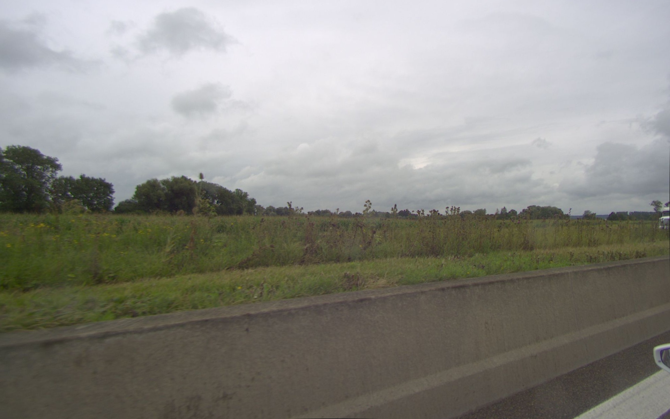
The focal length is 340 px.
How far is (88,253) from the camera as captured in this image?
10.1 feet

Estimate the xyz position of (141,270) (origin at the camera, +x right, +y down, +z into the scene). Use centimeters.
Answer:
(-177, 51, 310)

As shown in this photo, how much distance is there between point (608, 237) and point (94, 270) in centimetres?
977

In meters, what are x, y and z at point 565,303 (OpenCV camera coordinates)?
(2.35, 0.90, 3.54)

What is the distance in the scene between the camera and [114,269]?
10.2ft

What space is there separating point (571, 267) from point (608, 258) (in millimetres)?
1746

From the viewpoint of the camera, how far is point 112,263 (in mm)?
3194

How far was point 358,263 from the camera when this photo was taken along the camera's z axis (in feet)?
12.6

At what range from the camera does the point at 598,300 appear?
13.0 ft

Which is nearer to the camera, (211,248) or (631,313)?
(211,248)

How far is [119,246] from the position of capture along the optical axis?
3.55 metres

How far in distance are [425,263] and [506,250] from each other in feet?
8.54

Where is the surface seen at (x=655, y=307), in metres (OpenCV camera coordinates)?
(4.23, 1.22, 4.57)

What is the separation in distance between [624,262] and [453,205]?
297 centimetres

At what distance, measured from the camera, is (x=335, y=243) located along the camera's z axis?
171 inches

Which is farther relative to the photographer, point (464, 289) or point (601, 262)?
point (601, 262)

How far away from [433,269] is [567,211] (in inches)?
237

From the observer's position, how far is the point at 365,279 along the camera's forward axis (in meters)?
3.00

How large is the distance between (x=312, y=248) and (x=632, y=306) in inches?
161

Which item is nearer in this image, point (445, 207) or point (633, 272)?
point (633, 272)

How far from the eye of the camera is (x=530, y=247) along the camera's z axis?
6254mm

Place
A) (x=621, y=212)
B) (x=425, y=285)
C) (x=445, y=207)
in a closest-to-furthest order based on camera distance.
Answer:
(x=425, y=285)
(x=445, y=207)
(x=621, y=212)

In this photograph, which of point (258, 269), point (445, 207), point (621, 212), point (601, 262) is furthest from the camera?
point (621, 212)
